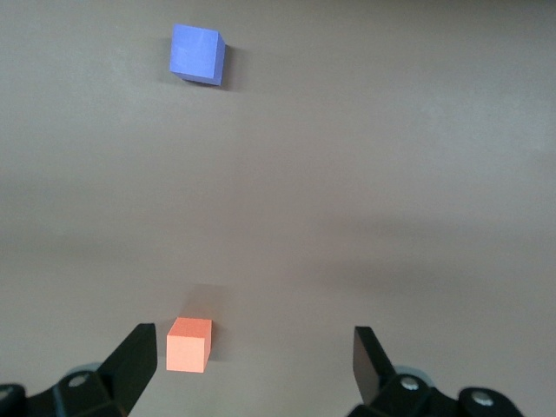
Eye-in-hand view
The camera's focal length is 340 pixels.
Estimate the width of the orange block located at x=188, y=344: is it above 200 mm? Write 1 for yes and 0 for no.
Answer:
0
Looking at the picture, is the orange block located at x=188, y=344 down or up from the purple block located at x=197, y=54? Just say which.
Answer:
down
